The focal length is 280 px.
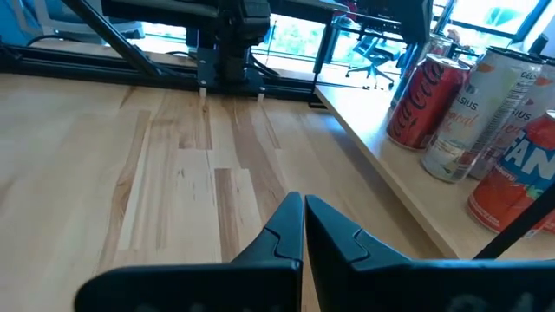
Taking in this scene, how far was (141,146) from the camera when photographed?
1.164 ft

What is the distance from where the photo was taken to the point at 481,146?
0.324 metres

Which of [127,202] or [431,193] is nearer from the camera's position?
[127,202]

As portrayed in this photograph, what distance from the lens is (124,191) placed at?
291 mm

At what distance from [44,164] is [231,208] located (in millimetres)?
205

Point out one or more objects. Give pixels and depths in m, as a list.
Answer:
- shelf (409, 181): 0.340 m

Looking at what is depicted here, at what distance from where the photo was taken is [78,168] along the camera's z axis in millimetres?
302

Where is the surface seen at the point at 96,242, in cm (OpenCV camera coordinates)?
(-16.0, 7.4, 23.9)

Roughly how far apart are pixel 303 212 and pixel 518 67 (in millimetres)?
312

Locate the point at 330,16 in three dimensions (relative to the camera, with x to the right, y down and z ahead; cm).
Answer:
(16.1, -47.0, 93.2)

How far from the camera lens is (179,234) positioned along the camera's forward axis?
264mm

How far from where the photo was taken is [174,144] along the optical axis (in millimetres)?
375

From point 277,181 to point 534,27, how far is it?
16.823ft

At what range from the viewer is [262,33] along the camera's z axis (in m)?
0.473

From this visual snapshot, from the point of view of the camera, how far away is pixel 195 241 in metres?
0.261

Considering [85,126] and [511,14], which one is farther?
[511,14]

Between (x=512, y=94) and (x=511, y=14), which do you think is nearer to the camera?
(x=512, y=94)

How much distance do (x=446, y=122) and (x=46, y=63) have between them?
1.969 ft
